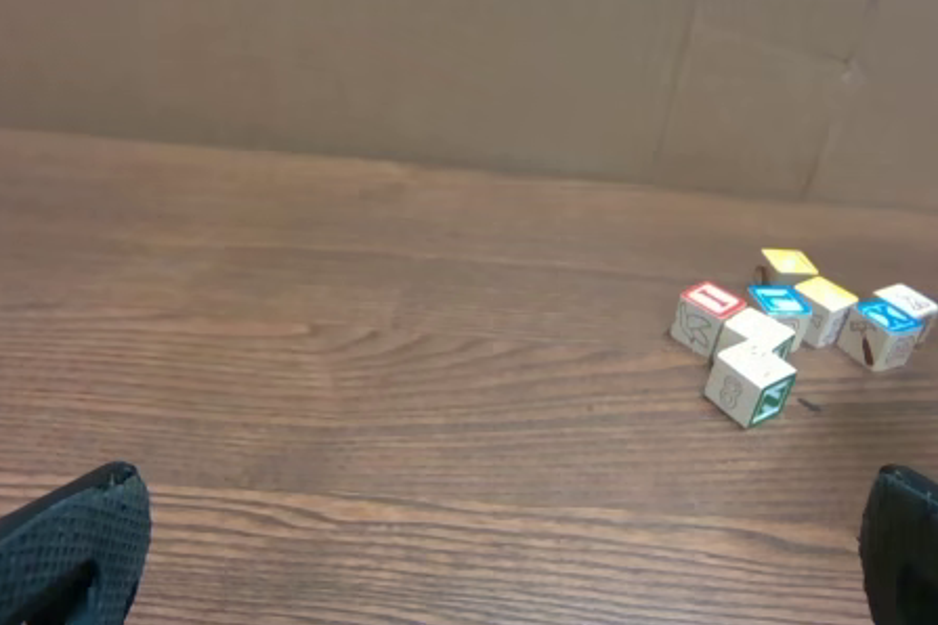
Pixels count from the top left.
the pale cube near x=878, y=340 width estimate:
4.2 cm
